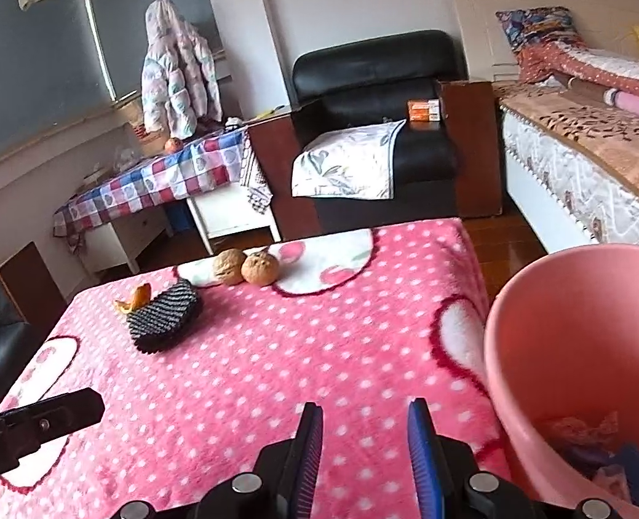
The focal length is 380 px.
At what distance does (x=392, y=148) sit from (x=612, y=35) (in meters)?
1.422

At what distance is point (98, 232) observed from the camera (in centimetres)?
183.8

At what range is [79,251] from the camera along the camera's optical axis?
6.187 feet

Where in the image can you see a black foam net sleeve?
[165,315]

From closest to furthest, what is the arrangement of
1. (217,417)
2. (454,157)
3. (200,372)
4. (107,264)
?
1. (217,417)
2. (200,372)
3. (454,157)
4. (107,264)

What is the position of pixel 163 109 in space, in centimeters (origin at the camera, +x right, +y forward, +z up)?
(-76.3, 162.8, 74.0)

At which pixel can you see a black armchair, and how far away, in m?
(426, 151), 1.293 m

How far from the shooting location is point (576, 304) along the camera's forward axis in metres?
0.236

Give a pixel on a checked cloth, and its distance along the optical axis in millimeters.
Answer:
(160, 179), 1585 millimeters

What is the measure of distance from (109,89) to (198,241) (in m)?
1.393

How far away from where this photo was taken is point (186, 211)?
2222mm

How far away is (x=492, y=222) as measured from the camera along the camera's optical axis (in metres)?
1.349

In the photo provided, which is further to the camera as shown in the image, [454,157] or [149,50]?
[149,50]

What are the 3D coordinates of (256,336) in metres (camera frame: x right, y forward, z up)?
(-0.052, 0.302, -0.062)

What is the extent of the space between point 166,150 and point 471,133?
4.190 ft

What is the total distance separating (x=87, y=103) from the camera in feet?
6.605

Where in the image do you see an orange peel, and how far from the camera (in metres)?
(136, 300), 0.380 metres

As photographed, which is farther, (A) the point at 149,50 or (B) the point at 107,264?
(B) the point at 107,264

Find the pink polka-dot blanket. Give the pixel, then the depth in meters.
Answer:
(301,352), 0.271 meters

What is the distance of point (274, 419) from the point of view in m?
0.222

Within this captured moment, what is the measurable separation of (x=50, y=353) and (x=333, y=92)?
5.604 feet

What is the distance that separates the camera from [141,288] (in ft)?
1.257
